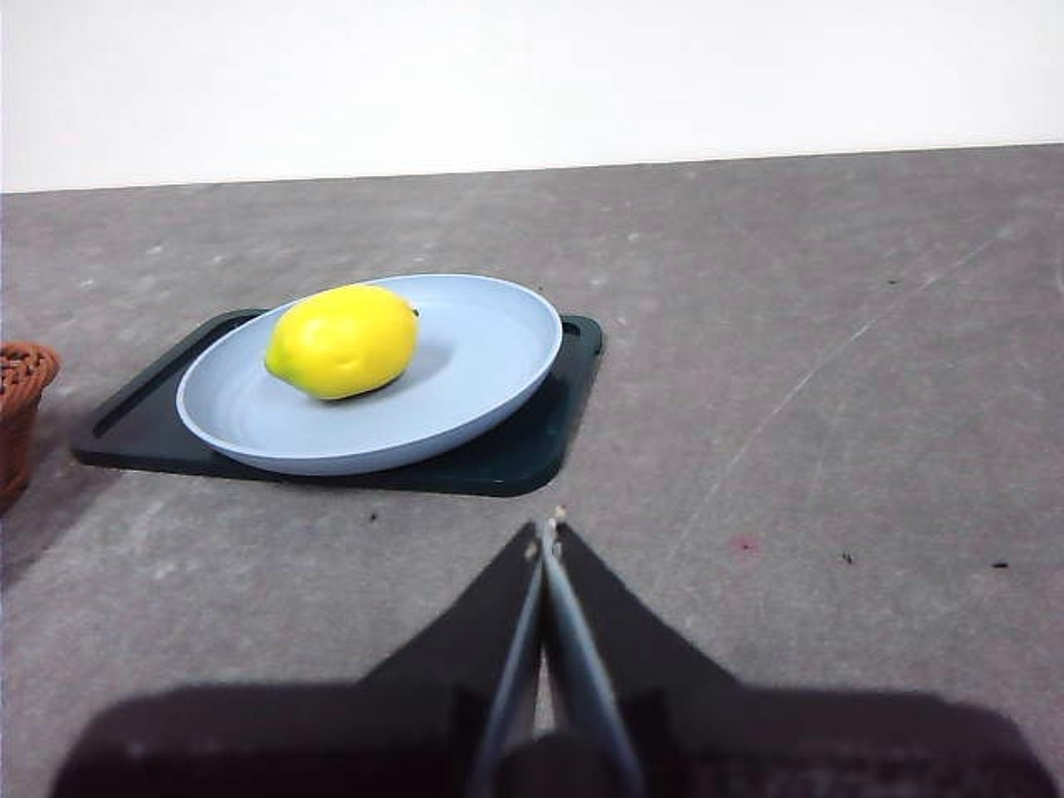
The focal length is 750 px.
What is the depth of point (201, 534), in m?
0.331
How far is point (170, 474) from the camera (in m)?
0.372
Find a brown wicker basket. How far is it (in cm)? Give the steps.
Location: (27, 364)
Opposite edges: (29, 343), (29, 481)
Size in pixels = 481 - 343 = 138 px
Physical size ≈ 6.8 cm
Depth = focal length · physical size / size in pixels = 750 · 6.8 / 138 = 37.0 cm
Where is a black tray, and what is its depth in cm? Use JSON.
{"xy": [135, 431], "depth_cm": 39.8}
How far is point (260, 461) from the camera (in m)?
0.329
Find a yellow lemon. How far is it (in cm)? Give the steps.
Location: (341, 341)
Opposite edges: (270, 341), (414, 341)
Size in pixels = 414 - 270 = 144 px
Physical size ≈ 7.0 cm
Depth = focal length · physical size / size in pixels = 750 · 7.0 / 144 = 36.5 cm
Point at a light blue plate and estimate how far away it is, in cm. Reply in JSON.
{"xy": [489, 333], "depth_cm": 43.5}
